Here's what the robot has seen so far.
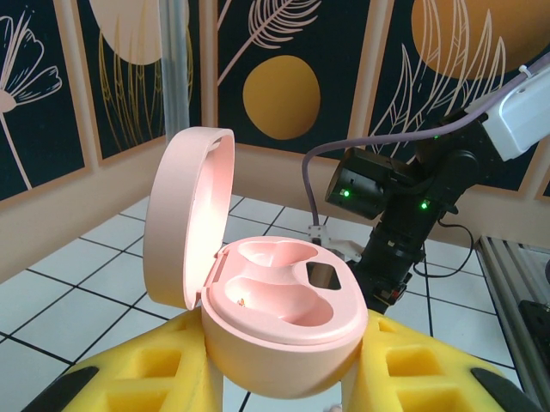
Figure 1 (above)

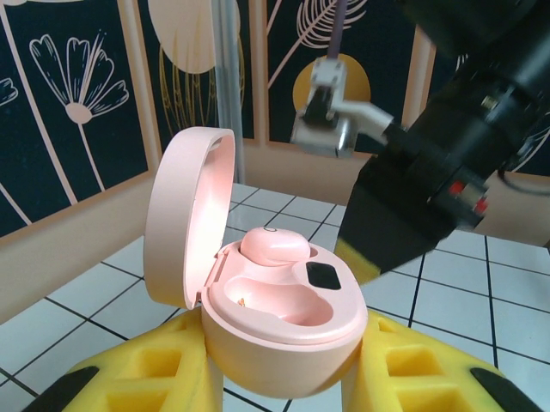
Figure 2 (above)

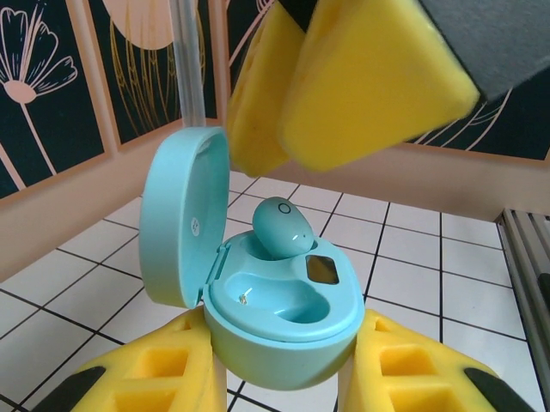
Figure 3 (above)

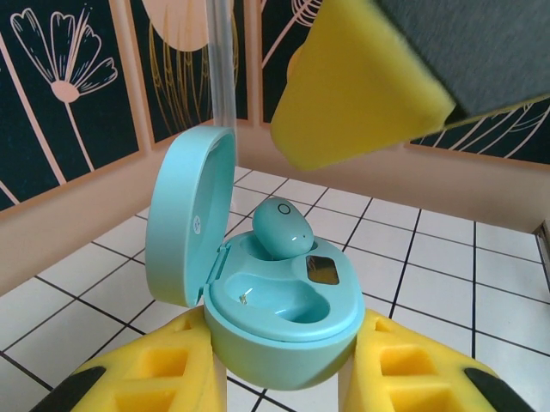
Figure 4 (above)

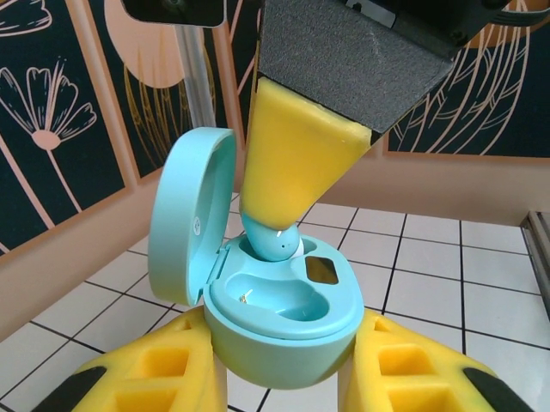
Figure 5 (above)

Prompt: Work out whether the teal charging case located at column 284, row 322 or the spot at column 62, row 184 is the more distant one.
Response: The spot at column 62, row 184 is more distant.

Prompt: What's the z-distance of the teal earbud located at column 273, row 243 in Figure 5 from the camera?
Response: Depth: 4.0 inches.

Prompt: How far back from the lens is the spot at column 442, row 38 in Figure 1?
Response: Depth: 23.9 inches.

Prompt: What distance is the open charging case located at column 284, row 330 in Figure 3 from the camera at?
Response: Estimated at 2.7 inches.

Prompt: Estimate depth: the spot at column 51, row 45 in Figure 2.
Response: It's roughly 18.3 inches from the lens.

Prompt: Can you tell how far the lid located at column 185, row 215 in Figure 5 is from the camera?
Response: Approximately 2.5 inches.

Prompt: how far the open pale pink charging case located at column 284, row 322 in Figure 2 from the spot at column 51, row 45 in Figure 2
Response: Straight line: 22.1 inches.

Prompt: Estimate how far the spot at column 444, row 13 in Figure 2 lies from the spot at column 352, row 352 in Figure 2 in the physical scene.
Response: Straight line: 7.1 inches.

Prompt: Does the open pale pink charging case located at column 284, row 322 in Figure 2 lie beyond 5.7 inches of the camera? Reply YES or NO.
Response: NO

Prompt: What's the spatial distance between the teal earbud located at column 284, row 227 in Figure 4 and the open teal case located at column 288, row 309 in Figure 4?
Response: Close to 0.9 inches.

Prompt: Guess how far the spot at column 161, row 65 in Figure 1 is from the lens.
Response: Roughly 29.8 inches from the viewpoint.

